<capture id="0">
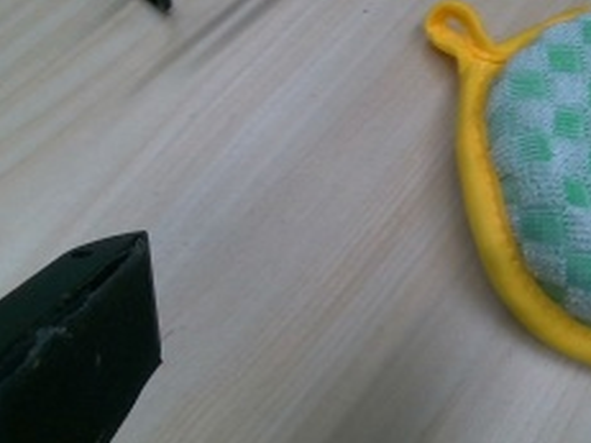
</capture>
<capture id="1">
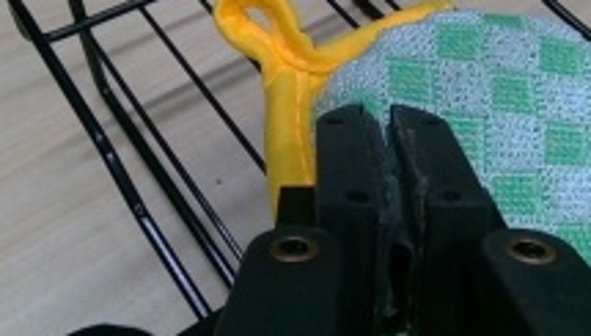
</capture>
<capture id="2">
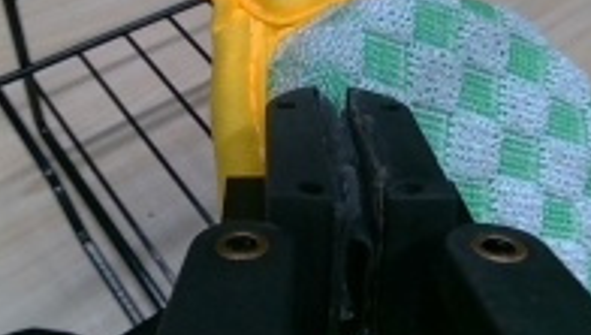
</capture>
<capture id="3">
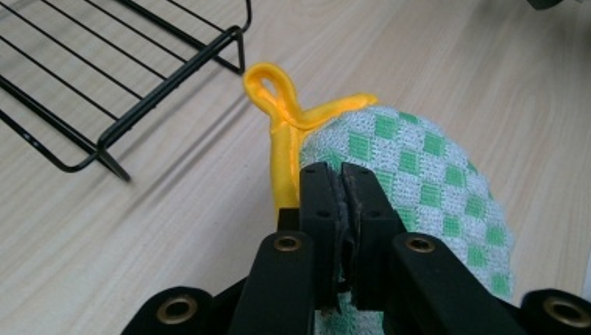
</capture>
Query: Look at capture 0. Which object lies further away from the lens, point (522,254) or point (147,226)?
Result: Point (147,226)
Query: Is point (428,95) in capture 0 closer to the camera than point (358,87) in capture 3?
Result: Yep
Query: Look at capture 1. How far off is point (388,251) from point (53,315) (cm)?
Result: About 11.7 centimeters
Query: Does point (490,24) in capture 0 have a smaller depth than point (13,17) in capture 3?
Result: Yep
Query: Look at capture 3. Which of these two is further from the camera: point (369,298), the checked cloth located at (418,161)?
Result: The checked cloth located at (418,161)
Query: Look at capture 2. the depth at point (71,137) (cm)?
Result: About 23.2 centimeters
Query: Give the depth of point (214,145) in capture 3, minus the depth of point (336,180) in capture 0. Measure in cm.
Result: 4.1 centimeters
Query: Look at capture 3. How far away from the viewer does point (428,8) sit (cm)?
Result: About 29.8 centimeters
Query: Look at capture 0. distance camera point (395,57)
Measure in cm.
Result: About 19.1 centimeters
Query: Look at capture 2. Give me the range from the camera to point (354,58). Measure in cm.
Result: About 12.7 centimeters
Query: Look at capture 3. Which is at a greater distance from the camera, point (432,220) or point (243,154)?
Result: Point (243,154)
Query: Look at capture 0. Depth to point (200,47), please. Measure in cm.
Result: About 19.4 centimeters
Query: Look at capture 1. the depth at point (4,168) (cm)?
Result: About 18.9 centimeters
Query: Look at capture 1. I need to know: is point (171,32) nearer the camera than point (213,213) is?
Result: Nope
